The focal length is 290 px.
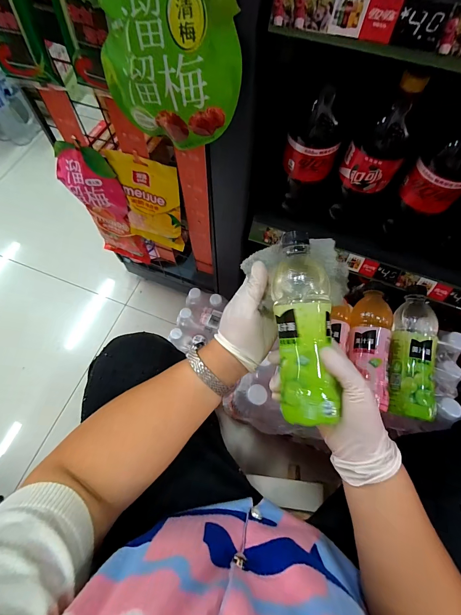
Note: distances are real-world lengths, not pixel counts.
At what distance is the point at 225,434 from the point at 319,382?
0.63 meters

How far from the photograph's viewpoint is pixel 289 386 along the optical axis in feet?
0.98

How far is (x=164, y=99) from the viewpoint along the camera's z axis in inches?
12.87

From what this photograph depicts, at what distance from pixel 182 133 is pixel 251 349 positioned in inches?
11.16

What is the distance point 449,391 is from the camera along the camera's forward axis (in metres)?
0.49

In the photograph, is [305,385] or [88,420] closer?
[305,385]

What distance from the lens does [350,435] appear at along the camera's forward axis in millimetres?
292

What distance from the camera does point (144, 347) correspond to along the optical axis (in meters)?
0.43

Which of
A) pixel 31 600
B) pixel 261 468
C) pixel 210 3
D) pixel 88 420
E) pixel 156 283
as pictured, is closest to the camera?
pixel 31 600

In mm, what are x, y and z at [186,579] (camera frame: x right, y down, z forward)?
(-36, 223, 238)

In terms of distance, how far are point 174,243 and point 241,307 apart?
385mm

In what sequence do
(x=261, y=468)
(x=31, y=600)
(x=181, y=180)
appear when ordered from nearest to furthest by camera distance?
(x=31, y=600) < (x=181, y=180) < (x=261, y=468)

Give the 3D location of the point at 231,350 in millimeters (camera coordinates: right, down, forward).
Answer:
(2, 47, 318)

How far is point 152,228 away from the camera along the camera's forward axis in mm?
619

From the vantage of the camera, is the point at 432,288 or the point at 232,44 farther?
the point at 432,288

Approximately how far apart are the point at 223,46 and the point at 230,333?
0.961ft

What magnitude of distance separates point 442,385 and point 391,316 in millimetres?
159

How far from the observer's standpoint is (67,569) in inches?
8.82

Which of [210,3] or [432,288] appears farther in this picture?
[432,288]

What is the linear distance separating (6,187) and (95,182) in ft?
3.58

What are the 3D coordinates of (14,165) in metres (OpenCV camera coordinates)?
(-0.968, -0.640, 1.306)

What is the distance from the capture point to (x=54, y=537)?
23.0cm

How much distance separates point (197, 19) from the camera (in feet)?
0.91
